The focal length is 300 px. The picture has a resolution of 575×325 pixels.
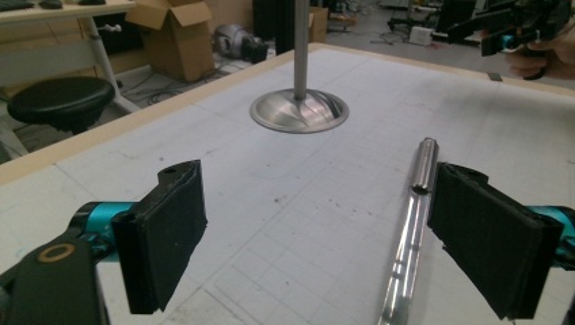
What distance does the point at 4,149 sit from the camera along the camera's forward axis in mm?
1379

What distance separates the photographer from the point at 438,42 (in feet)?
10.67

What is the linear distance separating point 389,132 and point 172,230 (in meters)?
0.37

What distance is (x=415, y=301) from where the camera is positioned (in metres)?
0.21

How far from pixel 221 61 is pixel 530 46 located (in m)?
2.37

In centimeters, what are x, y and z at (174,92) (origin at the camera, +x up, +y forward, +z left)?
(49.0, 205.0, 79.2)

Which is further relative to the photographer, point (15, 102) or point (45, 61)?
point (45, 61)

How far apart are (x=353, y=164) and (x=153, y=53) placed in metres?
2.36

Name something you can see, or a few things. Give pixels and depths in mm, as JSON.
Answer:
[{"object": "handle", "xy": [414, 224], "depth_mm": 265}]

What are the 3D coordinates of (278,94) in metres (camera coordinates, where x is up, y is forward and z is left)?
(0.111, 0.474, 0.014)

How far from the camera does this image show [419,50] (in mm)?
3006

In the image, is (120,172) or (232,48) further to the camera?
(232,48)

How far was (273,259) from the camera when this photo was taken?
0.23m

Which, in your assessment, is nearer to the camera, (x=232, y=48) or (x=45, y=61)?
(x=45, y=61)

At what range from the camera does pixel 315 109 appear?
0.43m

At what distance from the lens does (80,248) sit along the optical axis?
0.199 feet

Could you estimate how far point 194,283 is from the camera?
0.22 meters

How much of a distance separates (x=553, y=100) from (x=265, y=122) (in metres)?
0.48
